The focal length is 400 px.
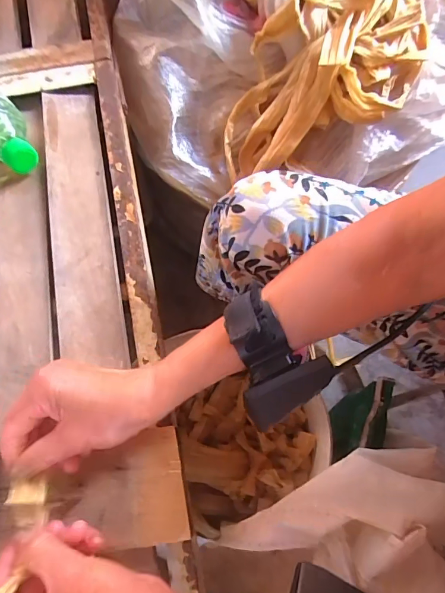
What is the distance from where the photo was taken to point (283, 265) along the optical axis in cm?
30.8

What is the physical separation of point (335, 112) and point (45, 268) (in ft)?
1.25

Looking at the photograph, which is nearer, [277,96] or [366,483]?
[366,483]

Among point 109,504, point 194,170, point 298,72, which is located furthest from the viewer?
point 194,170

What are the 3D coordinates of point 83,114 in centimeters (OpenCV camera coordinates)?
(-15.7, -20.4, 49.0)

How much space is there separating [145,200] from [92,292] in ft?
1.39

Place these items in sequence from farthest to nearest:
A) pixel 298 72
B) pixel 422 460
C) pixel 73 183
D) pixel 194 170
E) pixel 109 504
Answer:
pixel 194 170 → pixel 298 72 → pixel 73 183 → pixel 422 460 → pixel 109 504

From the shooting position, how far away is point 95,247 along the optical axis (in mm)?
410

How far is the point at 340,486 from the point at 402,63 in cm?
47.1

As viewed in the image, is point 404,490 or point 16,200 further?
point 16,200

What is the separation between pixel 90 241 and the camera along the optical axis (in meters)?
0.41

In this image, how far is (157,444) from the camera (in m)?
0.31

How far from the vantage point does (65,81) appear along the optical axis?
0.51 meters

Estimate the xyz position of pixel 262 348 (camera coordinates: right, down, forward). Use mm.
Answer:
(29, 38, 275)

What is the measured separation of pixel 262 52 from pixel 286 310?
0.41 m

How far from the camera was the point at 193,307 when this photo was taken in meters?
0.83

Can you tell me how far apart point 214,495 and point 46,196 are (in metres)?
0.41

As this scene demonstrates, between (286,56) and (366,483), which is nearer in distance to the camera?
(366,483)

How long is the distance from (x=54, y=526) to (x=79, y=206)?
0.989ft

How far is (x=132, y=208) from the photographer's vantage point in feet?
1.41

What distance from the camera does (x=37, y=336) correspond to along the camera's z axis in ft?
1.23

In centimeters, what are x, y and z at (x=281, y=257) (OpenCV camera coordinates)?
(4.6, -2.8, 30.6)

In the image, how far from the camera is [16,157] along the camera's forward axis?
17.15 inches
